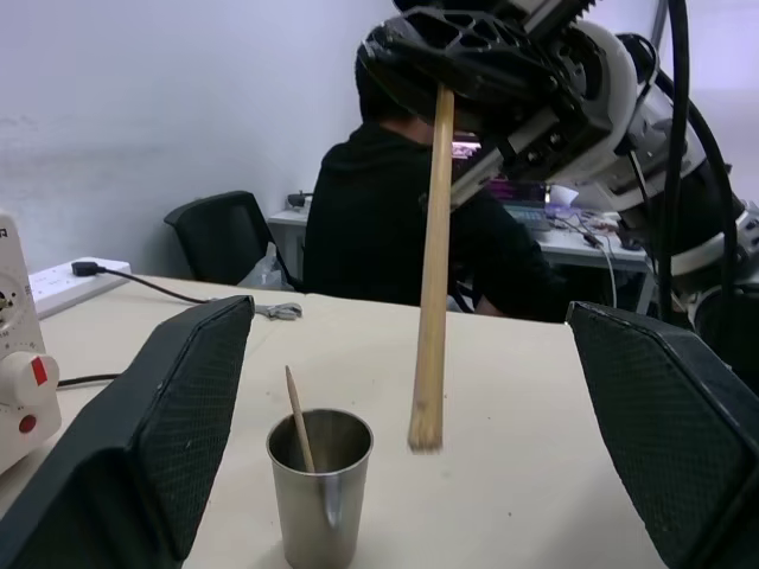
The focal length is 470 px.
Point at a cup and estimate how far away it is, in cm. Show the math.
Position in the image: (319, 486)
Opposite edges: (275, 488), (363, 488)
Size in the image = 363 - 275 = 88 px
Real size ≈ 5.2 cm
Distance = focal length * real size / size in the image = 470 * 5.2 / 88 = 27.8 cm
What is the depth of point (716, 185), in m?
0.245
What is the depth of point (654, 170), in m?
0.241
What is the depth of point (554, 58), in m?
0.170
